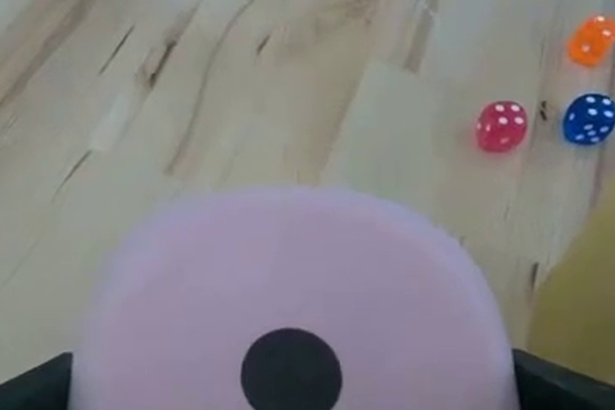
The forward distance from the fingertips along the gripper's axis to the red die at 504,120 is 0.116m.
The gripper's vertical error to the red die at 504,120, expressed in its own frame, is 0.040m up.
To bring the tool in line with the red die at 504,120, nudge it right.
